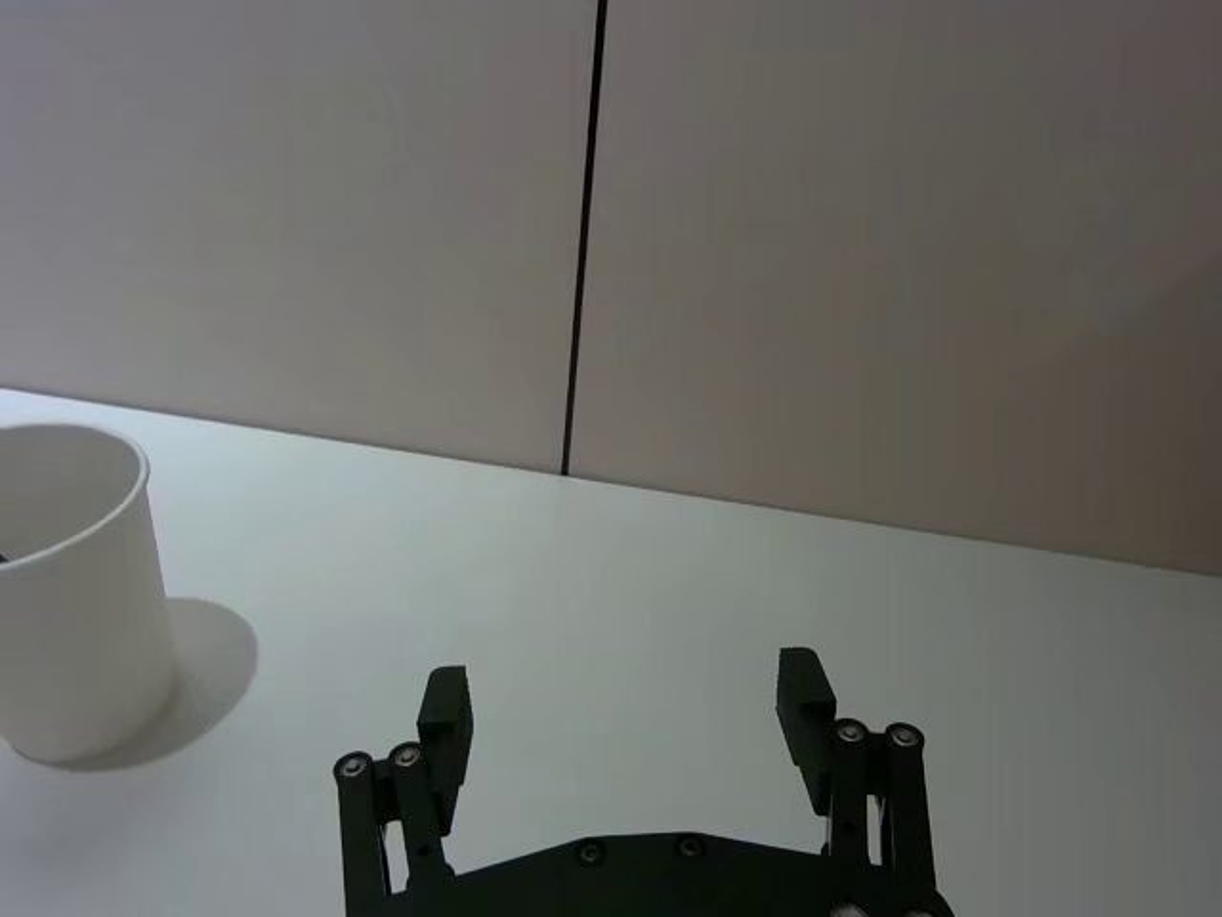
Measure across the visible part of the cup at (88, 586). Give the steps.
Real size ≈ 14.0 cm
Edge pixels: (88, 428), (88, 755)
Size in the image = 755 - 428 = 327 px
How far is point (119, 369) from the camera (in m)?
0.514
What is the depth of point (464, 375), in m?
0.479
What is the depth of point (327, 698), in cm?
34.8
